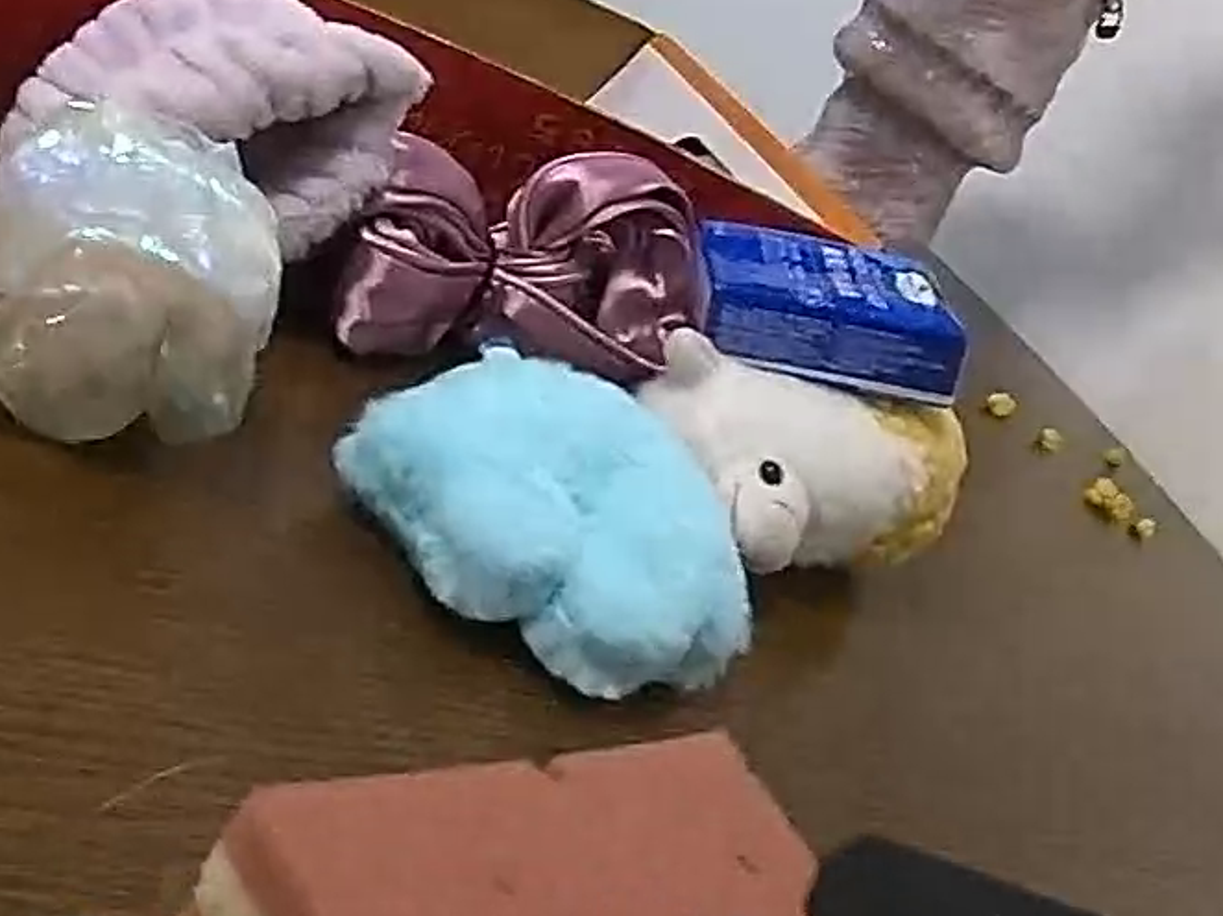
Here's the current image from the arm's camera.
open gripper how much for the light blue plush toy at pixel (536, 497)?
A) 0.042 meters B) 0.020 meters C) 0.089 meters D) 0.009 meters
C) 0.089 meters
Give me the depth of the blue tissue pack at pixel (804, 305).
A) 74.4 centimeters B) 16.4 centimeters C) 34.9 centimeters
C) 34.9 centimeters
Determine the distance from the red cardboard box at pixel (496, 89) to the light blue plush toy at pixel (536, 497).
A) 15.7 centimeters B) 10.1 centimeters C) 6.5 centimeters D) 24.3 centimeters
A) 15.7 centimeters
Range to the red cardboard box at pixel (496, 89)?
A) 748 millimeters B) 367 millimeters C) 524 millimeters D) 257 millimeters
B) 367 millimeters
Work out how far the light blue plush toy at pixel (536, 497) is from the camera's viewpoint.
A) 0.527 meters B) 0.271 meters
B) 0.271 meters
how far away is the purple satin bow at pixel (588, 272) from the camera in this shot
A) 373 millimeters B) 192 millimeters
A) 373 millimeters
